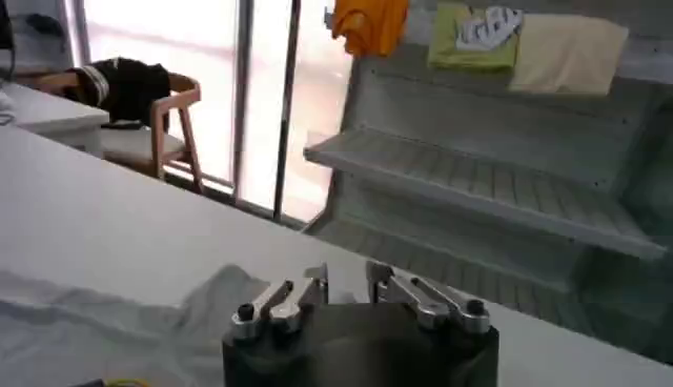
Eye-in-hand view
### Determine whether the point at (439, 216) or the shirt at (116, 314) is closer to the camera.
shirt at (116, 314)

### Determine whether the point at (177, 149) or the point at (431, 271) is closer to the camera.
point at (431, 271)

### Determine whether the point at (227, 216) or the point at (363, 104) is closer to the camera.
point at (227, 216)

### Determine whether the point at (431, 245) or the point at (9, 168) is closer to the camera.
point at (9, 168)

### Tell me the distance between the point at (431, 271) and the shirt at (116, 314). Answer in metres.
1.05

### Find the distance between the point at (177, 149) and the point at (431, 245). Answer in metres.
1.20

